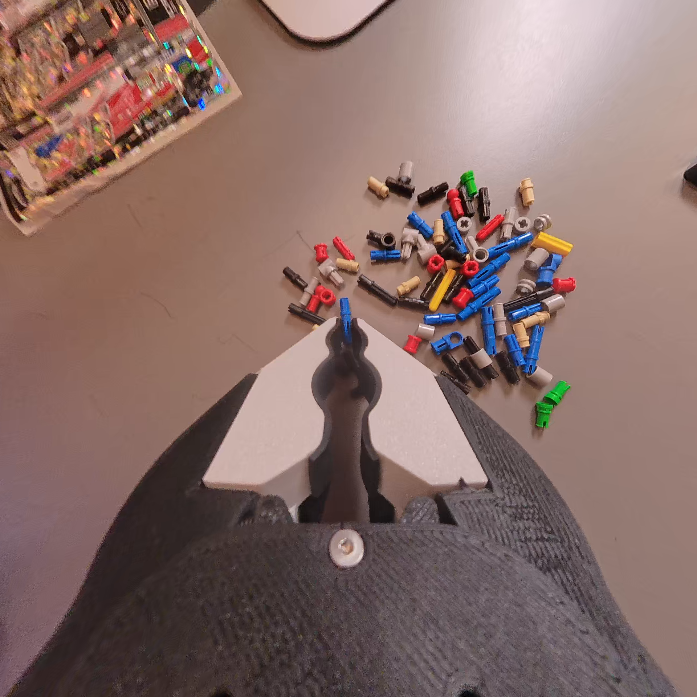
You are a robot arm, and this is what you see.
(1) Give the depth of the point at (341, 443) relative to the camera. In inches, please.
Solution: 6.1 inches
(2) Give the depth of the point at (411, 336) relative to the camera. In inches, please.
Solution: 5.9 inches
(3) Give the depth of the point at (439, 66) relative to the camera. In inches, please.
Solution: 6.4 inches
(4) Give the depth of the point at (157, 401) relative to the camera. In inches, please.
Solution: 6.6 inches
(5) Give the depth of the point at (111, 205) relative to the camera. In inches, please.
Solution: 7.1 inches
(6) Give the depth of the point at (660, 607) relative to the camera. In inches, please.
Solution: 5.1 inches
